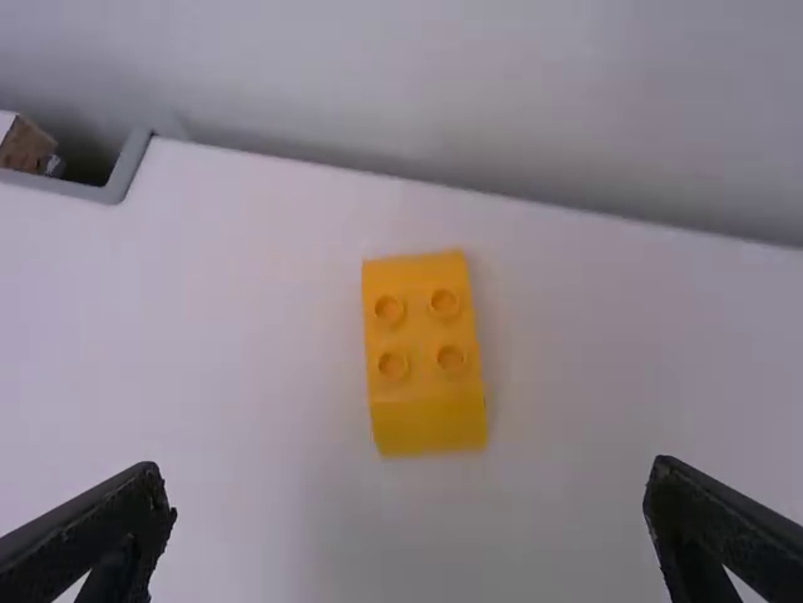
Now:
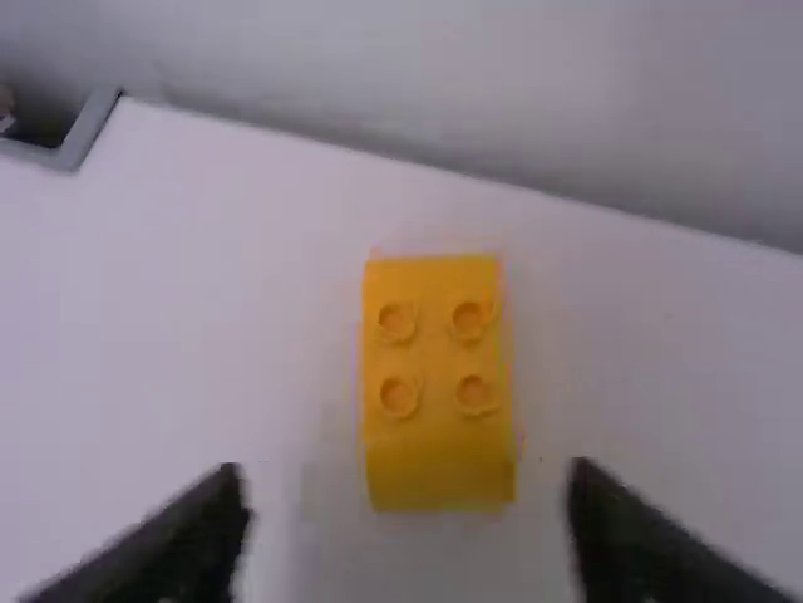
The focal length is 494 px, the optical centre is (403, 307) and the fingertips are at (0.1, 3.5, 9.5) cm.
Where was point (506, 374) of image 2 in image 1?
[477, 343]
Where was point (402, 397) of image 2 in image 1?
[396, 366]
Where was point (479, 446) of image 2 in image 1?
[458, 399]
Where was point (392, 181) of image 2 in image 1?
[380, 196]
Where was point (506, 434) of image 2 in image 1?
[480, 388]
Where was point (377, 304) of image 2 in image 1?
[372, 296]
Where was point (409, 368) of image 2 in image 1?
[400, 344]
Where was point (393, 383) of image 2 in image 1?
[388, 356]
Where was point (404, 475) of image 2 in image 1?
[401, 425]
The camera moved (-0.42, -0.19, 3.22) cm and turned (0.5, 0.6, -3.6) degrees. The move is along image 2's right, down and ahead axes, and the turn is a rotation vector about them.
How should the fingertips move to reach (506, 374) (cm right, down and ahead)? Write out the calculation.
In image 1: (477, 343)
Lens distortion: small
Corrected for the turn = (477, 343) rotated by (-0.5, -0.6, 3.6) degrees = (469, 352)
Parallax in x = 469 - 506 = -37 px
Pixels from centre = 469 - 403 = 66 px
Depth = (focal length × move right - pixels from centre × move ahead) / parallax = (494 × (-0.42) - 66 × 3.22) / (-37) = (-207.48 - 212.52) / (-37) = -420 / (-37) = 11.4 cm
Right of the camera = (x - centre x) × depth / focal length = (506 - 403) × 11.4 / 494 = 2.4 cm
Down from the camera = (y - centre y) × depth / focal length = (374 - 307) × 11.4 / 494 = 1.5 cm
From the fingertips = (right, down, depth) - fingertips = (2.4, 1.5, 11.4) - (0.1, 3.5, 9.5) = (2.3, -2.0, 1.9) cm
Between the fingers? no
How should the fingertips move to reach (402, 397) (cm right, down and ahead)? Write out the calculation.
In image 1: (396, 366)
Lens distortion: small
Corrected for the turn = (396, 366) rotated by (-0.5, -0.6, 3.6) degrees = (387, 370)
Parallax in y = 370 - 397 = -27 px
Pixels from centre = 370 - 307 = 63 px
Depth = (focal length × move down - pixels from centre × move ahead) / parallax = (494 × (-0.19) - 63 × 3.22) / (-27) = (-93.86 - 202.86) / (-27) = -296.72 / (-27) = 11.0 cm
Right of the camera = (x - centre x) × depth / focal length = (402 - 403) × 11.0 / 494 = 0.0 cm
Down from the camera = (y - centre y) × depth / focal length = (397 - 307) × 11.0 / 494 = 2.0 cm
From the fingertips = (right, down, depth) - fingertips = (0.0, 2.0, 11.0) - (0.1, 3.5, 9.5) = (-0.1, -1.5, 1.5) cm
Between the fingers? no
